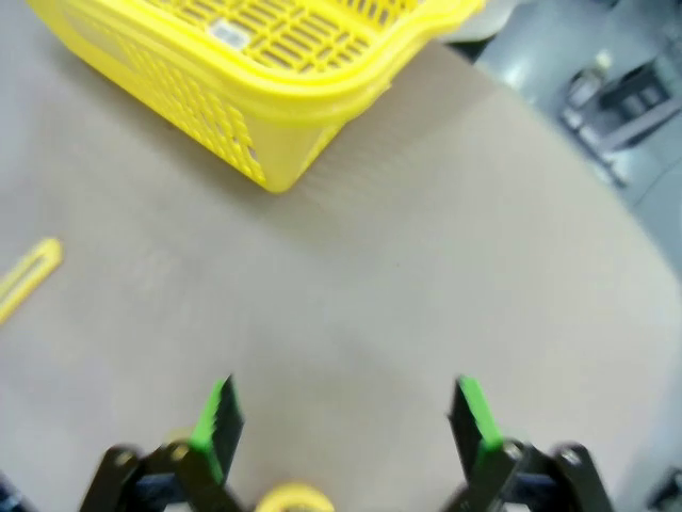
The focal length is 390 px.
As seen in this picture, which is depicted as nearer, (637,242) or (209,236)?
(209,236)

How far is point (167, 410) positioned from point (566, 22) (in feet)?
8.493

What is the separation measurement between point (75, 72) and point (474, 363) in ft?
1.469

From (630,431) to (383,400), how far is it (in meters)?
0.304

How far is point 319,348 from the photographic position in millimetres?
273

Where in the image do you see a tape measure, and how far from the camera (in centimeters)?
(290, 497), 23.3 centimeters

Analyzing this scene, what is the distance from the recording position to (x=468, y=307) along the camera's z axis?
29.8cm

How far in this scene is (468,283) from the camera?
0.987 ft

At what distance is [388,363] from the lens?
0.918ft

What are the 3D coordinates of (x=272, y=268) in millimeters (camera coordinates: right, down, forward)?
(-50, 3, 276)

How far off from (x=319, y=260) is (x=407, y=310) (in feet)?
0.252

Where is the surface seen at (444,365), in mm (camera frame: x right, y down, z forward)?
(80, 79, 287)

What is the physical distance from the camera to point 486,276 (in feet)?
1.000

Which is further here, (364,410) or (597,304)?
(597,304)

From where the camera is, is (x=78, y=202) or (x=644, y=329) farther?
(x=644, y=329)

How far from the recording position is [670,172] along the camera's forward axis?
1.576m

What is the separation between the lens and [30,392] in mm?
225

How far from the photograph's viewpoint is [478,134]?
326mm
